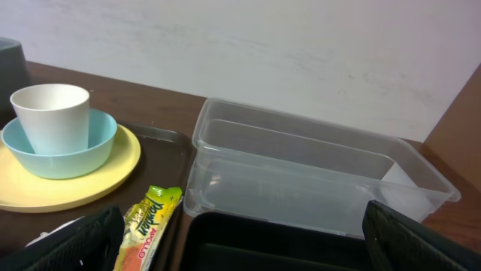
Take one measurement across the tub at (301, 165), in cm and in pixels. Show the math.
Real size: about 28.8 cm
Edges: (196, 156), (457, 192)
Size in the image = sqrt((457 - 196)^2 + (192 - 156)^2) = 263 px
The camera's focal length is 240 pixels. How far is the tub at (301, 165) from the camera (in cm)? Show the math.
Depth = focal length * real size / size in the image = 240 * 28.8 / 263 = 26.3 cm
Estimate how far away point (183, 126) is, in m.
0.465
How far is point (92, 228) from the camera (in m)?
0.076
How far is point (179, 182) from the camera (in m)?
0.331
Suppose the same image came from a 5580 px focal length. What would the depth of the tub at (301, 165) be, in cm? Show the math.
Depth = focal length * real size / size in the image = 5580 * 28.8 / 263 = 611.0 cm
